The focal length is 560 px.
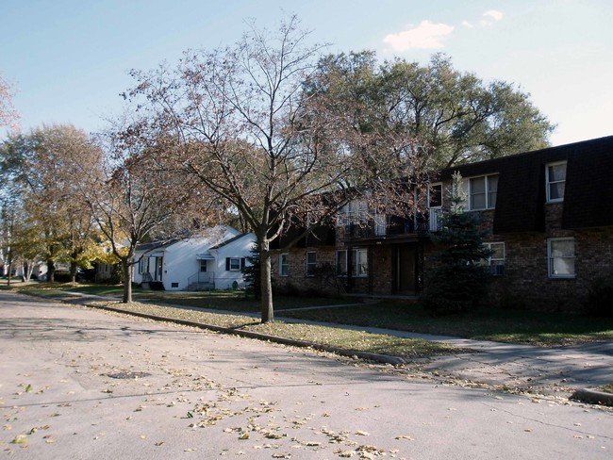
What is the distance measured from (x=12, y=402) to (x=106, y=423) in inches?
74.3

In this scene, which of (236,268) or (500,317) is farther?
(236,268)

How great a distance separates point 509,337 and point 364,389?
7.27 meters

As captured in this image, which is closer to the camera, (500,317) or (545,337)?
(545,337)

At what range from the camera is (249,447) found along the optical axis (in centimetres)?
557

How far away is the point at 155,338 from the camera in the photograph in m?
15.0

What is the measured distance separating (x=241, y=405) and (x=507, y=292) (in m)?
17.4

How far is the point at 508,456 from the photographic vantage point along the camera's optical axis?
548 cm

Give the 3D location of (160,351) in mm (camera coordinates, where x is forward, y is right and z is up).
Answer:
(12547, -3277, -2725)

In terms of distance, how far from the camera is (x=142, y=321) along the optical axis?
20.4 meters

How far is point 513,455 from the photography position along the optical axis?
5.52 metres

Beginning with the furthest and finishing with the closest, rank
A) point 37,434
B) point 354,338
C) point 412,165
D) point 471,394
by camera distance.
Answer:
point 412,165, point 354,338, point 471,394, point 37,434

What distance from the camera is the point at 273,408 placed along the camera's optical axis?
23.9ft

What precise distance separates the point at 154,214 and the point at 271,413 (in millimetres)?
22402

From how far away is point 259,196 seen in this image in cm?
1862

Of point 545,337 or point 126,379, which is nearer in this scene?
point 126,379

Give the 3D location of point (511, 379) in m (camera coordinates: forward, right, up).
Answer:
(10.21, 3.75, -2.74)

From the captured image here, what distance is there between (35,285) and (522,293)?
1794 inches

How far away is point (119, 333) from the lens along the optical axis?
16.2 m

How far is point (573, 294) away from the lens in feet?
66.5

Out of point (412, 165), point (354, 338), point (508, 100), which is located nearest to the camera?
point (354, 338)

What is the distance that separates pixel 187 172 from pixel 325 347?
6.98 meters

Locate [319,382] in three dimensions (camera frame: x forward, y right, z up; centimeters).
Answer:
(940, 21, -257)
